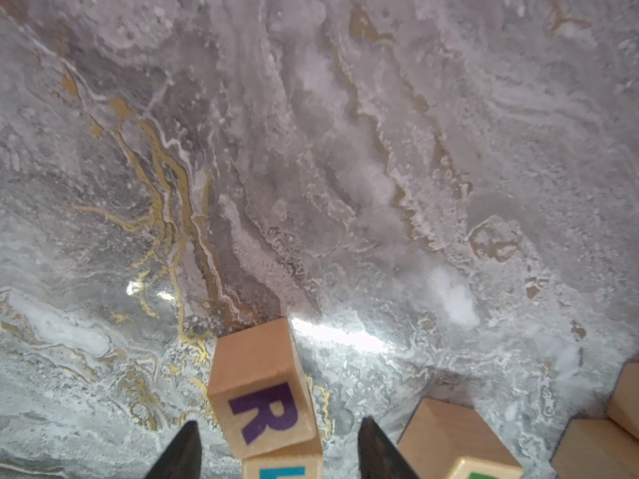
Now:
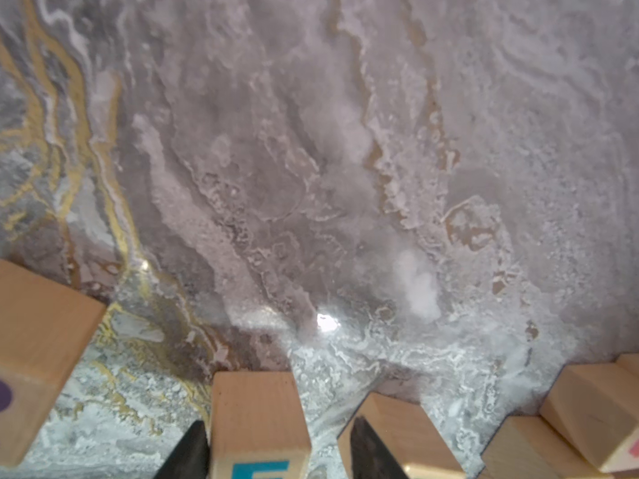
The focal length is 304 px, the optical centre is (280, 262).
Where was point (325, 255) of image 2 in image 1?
[367, 278]
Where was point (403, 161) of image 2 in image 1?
[423, 197]
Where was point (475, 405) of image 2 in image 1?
[532, 408]
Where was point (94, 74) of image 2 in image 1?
[193, 173]
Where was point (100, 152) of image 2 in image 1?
[197, 223]
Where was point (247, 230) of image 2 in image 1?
[302, 265]
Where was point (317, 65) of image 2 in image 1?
[345, 140]
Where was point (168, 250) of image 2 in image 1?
[245, 287]
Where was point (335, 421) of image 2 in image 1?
[393, 426]
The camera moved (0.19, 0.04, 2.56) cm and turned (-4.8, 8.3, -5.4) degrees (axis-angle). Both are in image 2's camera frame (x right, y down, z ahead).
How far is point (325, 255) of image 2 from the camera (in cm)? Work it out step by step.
Same point in image 1: (367, 278)
Lens distortion: small
With the camera's turn undone = (367, 278) rotated by (4.8, -8.3, 5.4) degrees = (320, 258)
Disparity in x = 320 - 325 = -5 px, too small to triangulate
Depth by eye ~ 9.7 cm
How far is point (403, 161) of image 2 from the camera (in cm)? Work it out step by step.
Same point in image 1: (423, 197)
Lens distortion: small
With the camera's turn undone = (423, 197) rotated by (4.8, -8.3, 5.4) degrees = (381, 186)
Disparity in y = 186 - 161 = 25 px
Pixels from centre = 186 - 262 = -76 px
Depth = (focal length * move down - pixels from centre * move ahead) / disparity = (304 * 0.04 - (-76) * 2.56) / 25 = (12.16 - (-194.56)) / 25 = 206.72 / 25 = 8.3 cm
